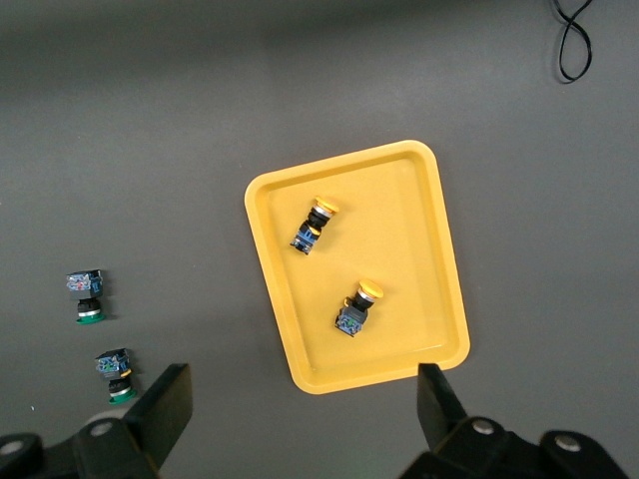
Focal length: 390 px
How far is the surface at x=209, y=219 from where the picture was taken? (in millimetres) 571mm
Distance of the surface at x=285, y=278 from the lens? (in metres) 0.575m
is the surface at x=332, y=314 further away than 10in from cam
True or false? True
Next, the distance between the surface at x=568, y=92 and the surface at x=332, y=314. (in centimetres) 44.9cm
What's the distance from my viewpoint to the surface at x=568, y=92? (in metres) 0.514m
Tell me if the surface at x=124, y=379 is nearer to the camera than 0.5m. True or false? False
